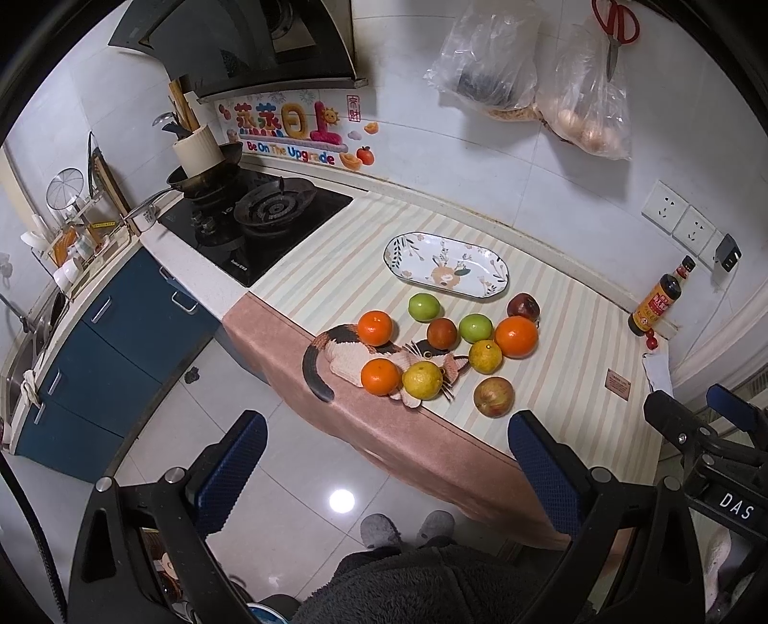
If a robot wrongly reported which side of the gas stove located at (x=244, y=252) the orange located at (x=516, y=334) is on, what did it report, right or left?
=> left
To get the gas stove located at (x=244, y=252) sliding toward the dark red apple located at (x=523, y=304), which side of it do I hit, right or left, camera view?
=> left
